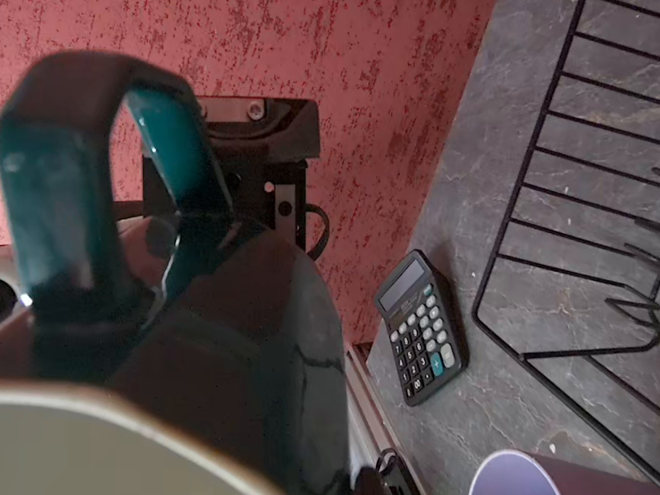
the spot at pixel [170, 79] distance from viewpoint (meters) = 0.10
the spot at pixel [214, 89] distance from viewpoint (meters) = 0.65
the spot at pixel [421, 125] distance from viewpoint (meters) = 0.75
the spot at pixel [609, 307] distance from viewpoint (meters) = 0.41
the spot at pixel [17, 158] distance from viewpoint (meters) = 0.07
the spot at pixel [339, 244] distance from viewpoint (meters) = 0.78
